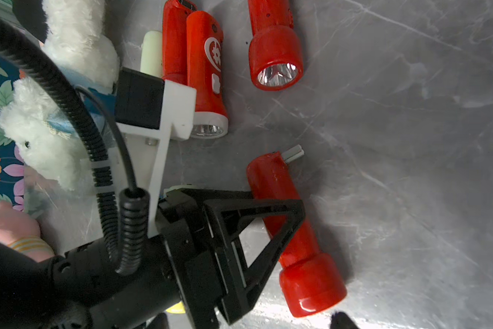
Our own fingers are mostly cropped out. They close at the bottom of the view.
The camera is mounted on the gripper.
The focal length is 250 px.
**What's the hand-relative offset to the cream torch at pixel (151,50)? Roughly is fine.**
11 cm left, 9 cm up and 27 cm forward, relative to the hand.

